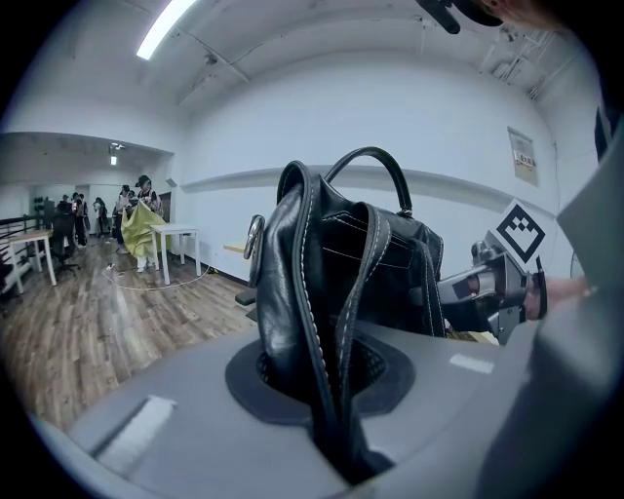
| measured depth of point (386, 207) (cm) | 116.7 |
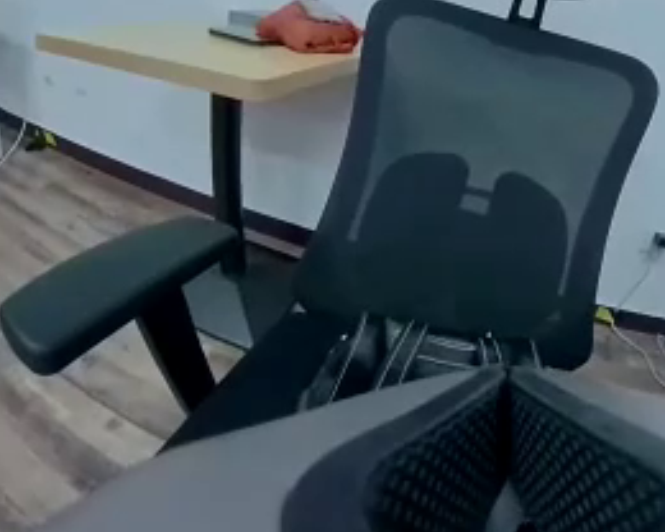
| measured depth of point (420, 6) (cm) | 56.8 |
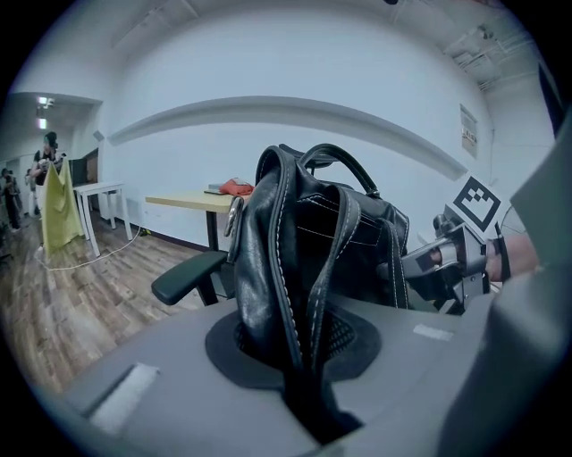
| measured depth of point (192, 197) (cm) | 62.4 |
